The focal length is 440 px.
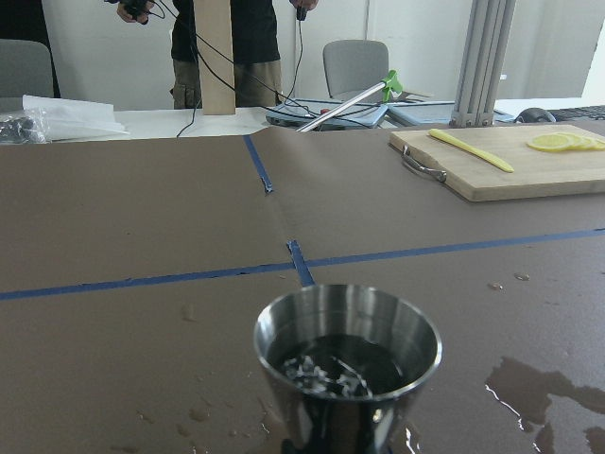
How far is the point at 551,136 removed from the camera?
0.628 metres

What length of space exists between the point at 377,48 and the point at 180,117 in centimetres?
143.4

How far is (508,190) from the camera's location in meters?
0.483

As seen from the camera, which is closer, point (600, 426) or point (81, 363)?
point (600, 426)

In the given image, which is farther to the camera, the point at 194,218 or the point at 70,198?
the point at 70,198

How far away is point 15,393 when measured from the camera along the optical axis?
242mm

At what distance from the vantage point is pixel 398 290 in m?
0.333

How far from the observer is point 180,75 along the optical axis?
153.4cm

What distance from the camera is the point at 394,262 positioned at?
369 millimetres

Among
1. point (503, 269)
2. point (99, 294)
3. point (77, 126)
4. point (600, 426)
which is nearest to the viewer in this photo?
point (600, 426)

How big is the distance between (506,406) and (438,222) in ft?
0.738

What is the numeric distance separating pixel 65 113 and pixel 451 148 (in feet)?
2.827

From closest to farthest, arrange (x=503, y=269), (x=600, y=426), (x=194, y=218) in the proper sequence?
(x=600, y=426)
(x=503, y=269)
(x=194, y=218)

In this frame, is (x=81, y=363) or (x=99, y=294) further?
(x=99, y=294)

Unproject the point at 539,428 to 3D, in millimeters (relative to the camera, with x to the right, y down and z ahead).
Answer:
(122, 103, 226)

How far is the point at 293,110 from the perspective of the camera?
3.903ft

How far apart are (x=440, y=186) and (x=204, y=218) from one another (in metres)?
0.277

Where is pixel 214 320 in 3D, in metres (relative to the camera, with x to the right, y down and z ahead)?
(-0.061, 0.062, 0.300)

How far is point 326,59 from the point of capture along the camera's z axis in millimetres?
2143

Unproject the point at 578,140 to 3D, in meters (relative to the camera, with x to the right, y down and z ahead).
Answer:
(0.385, -0.125, 0.614)

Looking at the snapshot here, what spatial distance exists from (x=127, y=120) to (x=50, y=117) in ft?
0.791

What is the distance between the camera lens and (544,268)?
365 mm

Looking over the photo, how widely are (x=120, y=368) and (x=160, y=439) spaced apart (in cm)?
5.9
